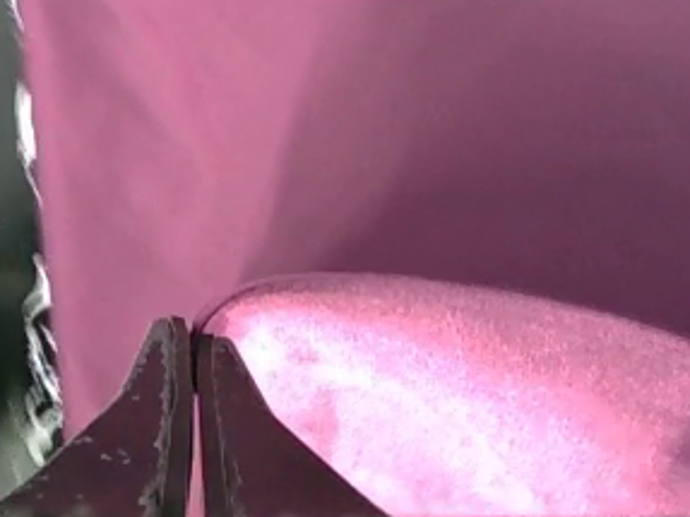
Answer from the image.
[INFO] distance from camera to pixel 30,270: 240 millimeters
[INFO] pixel 92,376 z-depth: 233 millimeters
[INFO] real distance pixel 30,270 to pixel 364,412: 119 millimeters
[INFO] pixel 474,1 to pixel 539,30 dist: 11 millimeters
